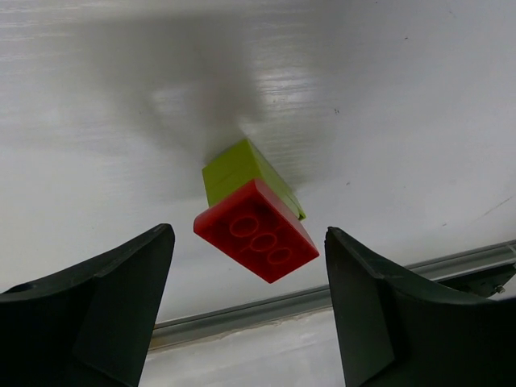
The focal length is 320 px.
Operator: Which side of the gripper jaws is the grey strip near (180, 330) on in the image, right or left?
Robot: left
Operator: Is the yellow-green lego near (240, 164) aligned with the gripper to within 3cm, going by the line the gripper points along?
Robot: yes
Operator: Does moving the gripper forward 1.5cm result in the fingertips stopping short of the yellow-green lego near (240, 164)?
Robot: yes
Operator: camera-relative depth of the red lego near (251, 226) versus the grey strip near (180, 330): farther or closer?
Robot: closer
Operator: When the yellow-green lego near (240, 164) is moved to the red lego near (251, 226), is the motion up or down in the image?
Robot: down
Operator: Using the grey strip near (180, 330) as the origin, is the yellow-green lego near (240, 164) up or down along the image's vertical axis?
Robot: up
